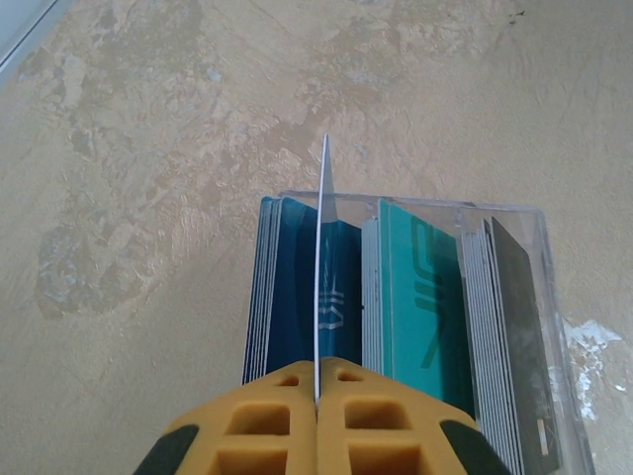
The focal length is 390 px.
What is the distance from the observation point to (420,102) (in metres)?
0.23

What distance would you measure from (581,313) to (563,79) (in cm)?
13.7

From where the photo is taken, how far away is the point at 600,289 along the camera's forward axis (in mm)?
176

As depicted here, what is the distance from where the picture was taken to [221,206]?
0.22 metres

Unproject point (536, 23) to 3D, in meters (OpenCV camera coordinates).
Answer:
(0.141, -0.134, 0.241)

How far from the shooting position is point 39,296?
0.21 meters

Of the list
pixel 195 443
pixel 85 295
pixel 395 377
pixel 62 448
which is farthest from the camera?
pixel 85 295

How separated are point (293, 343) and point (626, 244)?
17.2 cm

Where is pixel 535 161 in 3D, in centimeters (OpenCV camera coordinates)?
(11.9, -3.9, 20.4)

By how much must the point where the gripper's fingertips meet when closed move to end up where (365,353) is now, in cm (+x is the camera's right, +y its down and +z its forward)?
(1.5, 0.1, 2.2)

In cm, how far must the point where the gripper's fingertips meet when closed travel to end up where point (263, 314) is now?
3.2

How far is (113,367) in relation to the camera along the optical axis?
0.19 metres

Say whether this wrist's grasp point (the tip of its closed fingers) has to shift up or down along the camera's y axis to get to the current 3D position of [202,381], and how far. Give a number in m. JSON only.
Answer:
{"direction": "down", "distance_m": 0.036}

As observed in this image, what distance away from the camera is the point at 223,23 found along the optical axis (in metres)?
0.28

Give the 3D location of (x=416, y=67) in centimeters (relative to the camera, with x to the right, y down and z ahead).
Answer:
(6.5, -10.4, 23.9)

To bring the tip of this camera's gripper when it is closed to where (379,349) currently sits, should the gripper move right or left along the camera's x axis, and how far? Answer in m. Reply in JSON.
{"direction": "right", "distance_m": 0.019}

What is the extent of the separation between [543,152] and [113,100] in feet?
0.89

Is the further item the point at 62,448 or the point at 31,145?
the point at 31,145

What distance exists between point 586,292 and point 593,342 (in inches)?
0.89

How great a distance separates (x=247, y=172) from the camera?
22.5 cm

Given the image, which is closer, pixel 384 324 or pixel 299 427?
pixel 299 427

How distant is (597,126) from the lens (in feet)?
0.68

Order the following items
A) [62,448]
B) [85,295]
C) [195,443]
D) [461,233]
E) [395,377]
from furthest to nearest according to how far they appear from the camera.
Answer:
1. [85,295]
2. [62,448]
3. [461,233]
4. [395,377]
5. [195,443]

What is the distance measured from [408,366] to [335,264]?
0.04m

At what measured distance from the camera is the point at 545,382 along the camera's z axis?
12.0 cm

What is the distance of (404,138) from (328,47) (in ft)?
0.29

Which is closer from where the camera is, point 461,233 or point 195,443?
point 195,443
